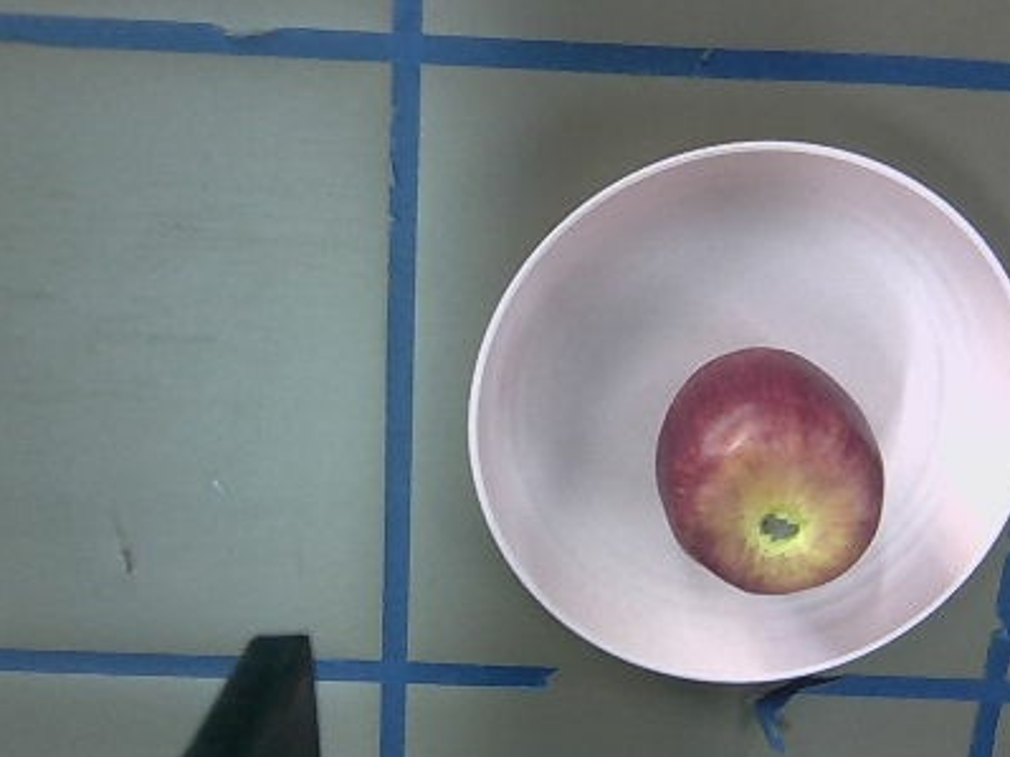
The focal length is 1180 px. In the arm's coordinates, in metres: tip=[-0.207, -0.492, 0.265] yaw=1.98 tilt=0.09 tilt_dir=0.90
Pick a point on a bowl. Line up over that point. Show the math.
Bowl: at (811, 251)
Spot straight below the gripper: (601, 280)
Error right in the picture ≈ 0.073 m
Error up in the picture ≈ 0.008 m
Picture right, in the arm's axes = (cos(yaw), sin(yaw)) = (cos(1.98), sin(1.98)) = (-0.398, 0.917)
Picture up, in the arm's axes = (-sin(yaw), cos(yaw)) = (-0.917, -0.398)
Move = error right · picture right + error up · picture up = 0.073 · (-0.398, 0.917) + 0.008 · (-0.917, -0.398) = (-0.036, 0.064) m
Goal = tip + move = (-0.207, -0.492) + (-0.036, 0.064) = (-0.243, -0.428) m
Length of the move = √((-0.036)² + 0.064²) = 0.073 m
Lined up already (within 0.02 m)? 0.073 ≥ 0.02, so no
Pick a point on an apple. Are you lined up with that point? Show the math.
Apple: at (768, 449)
Spot straight below the gripper: (601, 280)
Error right in the picture ≈ 0.048 m
Error up in the picture ≈ -0.040 m
Picture right, in the arm's axes = (cos(yaw), sin(yaw)) = (cos(1.98), sin(1.98)) = (-0.398, 0.917)
Picture up, in the arm's axes = (-sin(yaw), cos(yaw)) = (-0.917, -0.398)
Move = error right · picture right + error up · picture up = 0.048 · (-0.398, 0.917) + (-0.040) · (-0.917, -0.398) = (0.018, 0.060) m
Goal = tip + move = (-0.207, -0.492) + (0.018, 0.060) = (-0.189, -0.432) m
Length of the move = √(0.018² + 0.060²) = 0.063 m
Lined up (within 0.02 m)? 0.063 ≥ 0.02, so no
